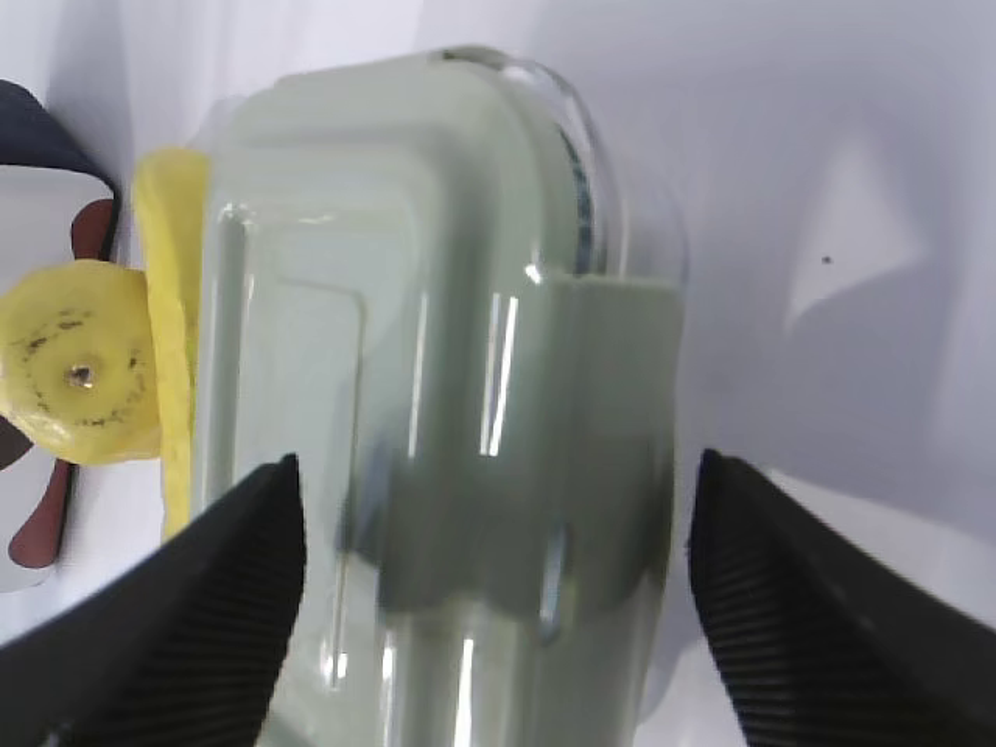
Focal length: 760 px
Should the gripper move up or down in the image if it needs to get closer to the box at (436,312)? Up.
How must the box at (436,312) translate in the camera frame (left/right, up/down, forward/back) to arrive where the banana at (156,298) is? Left by 95 millimeters; up by 10 millimeters; forward by 132 millimeters.
